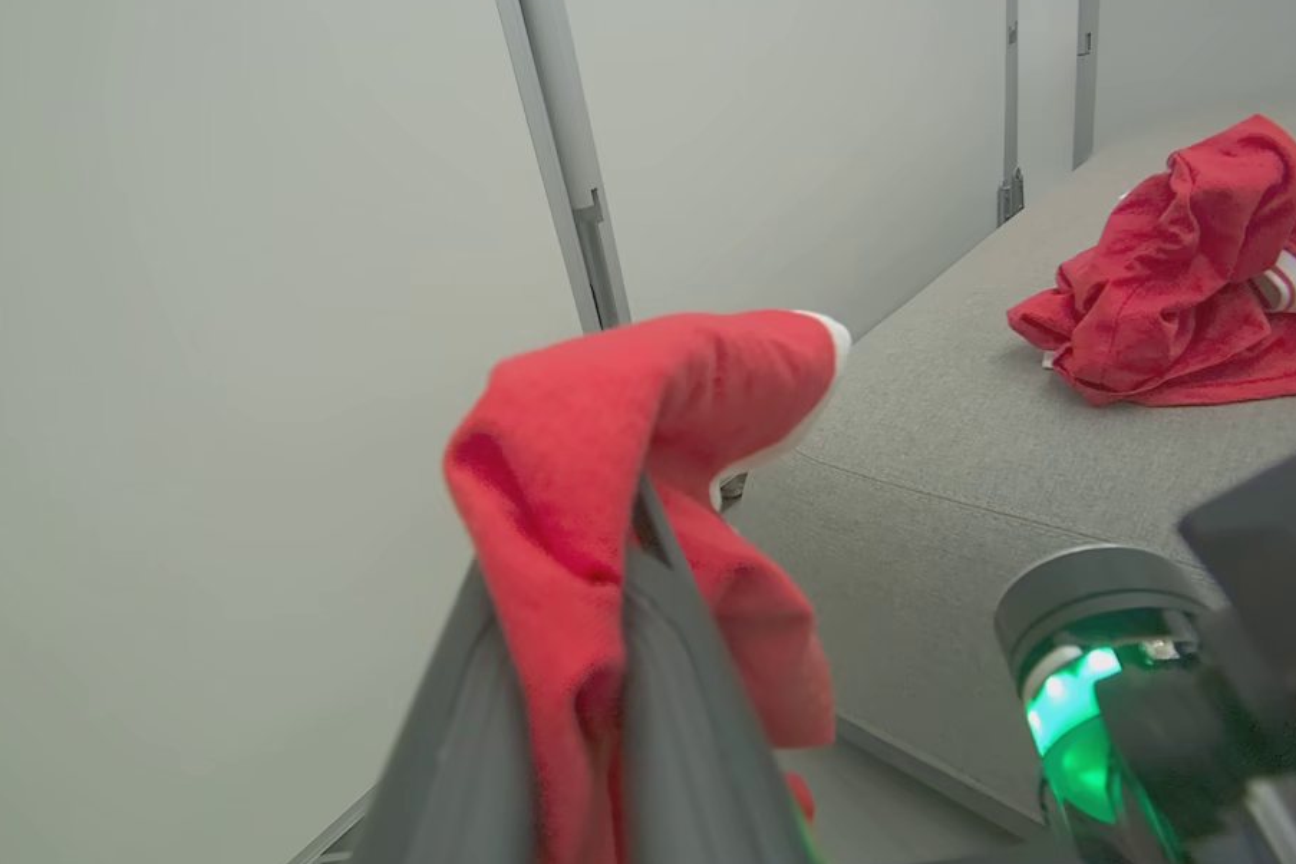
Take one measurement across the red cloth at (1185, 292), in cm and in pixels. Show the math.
Actual size ≈ 14.4 cm
Edges: (1170, 158), (1199, 403)
Size in pixels = √((1199 - 1170)² + (403 - 158)²) = 247 px
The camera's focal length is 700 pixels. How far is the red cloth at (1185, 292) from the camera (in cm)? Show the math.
Distance = focal length · actual size / size in pixels = 700 · 14.4 / 247 = 40.8 cm
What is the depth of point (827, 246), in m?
1.04
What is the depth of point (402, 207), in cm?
58.2
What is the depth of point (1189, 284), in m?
0.39
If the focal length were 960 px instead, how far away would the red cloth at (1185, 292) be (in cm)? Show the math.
Distance = focal length · actual size / size in pixels = 960 · 14.4 / 247 = 56.0 cm
